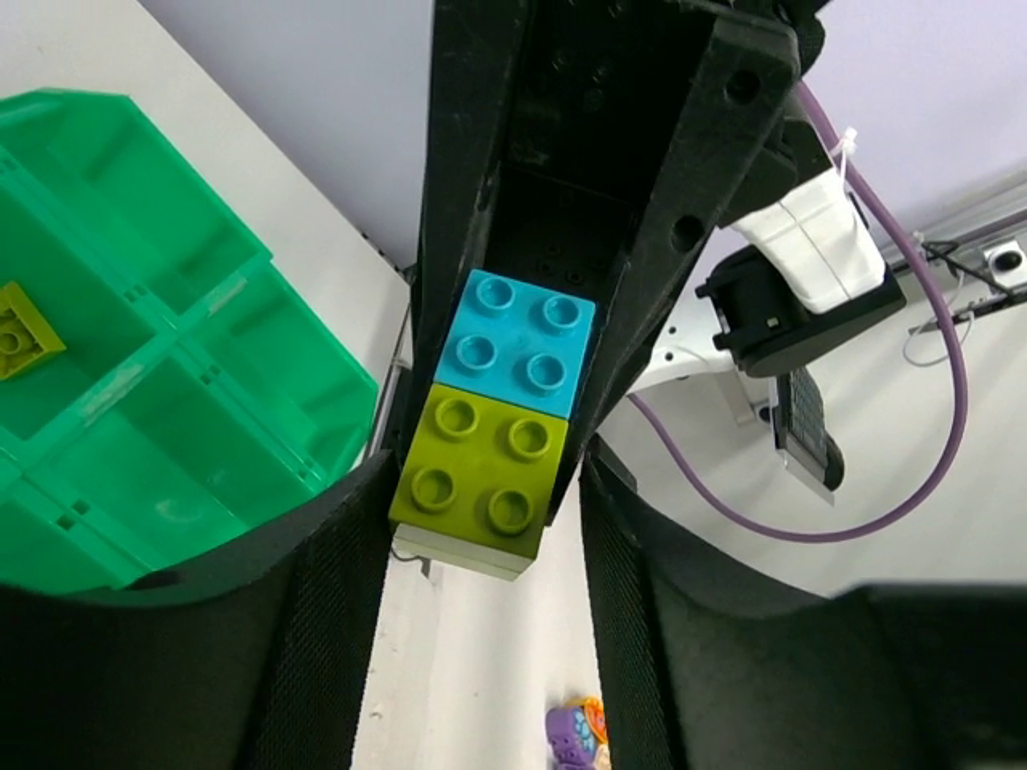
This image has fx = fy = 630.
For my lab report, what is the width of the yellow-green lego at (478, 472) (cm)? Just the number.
3.0
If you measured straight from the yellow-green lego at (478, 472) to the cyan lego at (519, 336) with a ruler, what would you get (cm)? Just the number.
3.3
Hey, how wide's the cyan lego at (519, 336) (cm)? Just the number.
3.1
